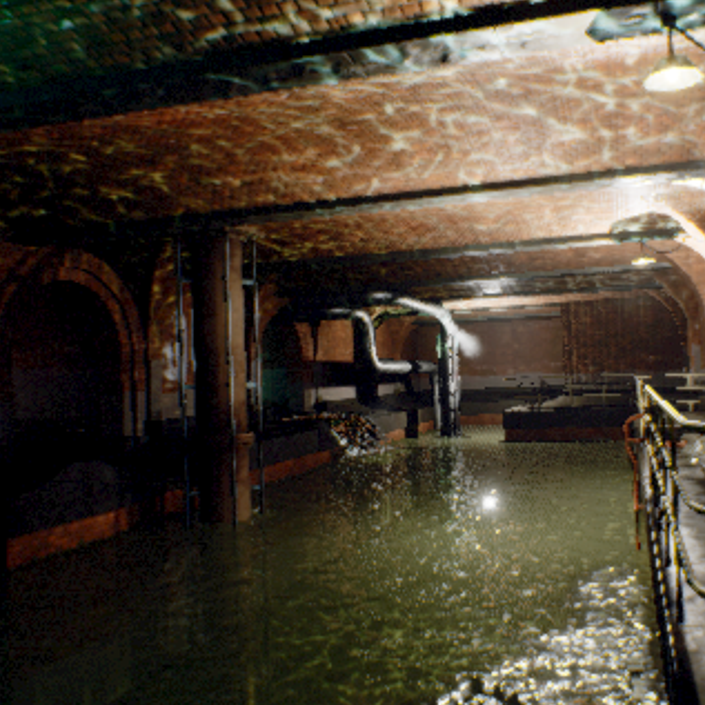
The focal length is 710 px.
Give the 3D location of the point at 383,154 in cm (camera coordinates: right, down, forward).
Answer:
(50, -276, 999)

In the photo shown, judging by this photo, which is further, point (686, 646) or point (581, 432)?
point (581, 432)

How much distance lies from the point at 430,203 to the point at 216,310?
17.8 feet

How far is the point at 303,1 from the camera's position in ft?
18.6

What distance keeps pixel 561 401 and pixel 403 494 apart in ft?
26.0

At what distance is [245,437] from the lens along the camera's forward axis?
1473 centimetres

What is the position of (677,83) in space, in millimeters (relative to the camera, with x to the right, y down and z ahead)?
(2625, -2162, 5438)

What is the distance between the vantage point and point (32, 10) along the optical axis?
240 inches

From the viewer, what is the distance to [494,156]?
9.81m

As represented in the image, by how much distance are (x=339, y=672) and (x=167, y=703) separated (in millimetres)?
3901

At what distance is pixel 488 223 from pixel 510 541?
623 inches

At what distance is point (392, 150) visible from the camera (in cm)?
984

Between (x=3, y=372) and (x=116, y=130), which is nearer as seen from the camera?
(x=116, y=130)

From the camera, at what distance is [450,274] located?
2066cm

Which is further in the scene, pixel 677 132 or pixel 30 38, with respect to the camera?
pixel 677 132

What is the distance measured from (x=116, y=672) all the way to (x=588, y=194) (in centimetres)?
1255

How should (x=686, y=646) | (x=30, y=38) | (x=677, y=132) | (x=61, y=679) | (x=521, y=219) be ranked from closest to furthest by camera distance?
(x=686, y=646)
(x=30, y=38)
(x=677, y=132)
(x=61, y=679)
(x=521, y=219)

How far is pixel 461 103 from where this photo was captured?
8.34m

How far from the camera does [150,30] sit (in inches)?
244

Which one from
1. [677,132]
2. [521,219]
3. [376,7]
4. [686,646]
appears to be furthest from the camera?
[521,219]

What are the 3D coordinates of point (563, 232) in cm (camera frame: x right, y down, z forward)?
(455, -255, 1467)

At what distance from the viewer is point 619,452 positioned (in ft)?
85.7

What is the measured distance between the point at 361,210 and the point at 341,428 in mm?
15275
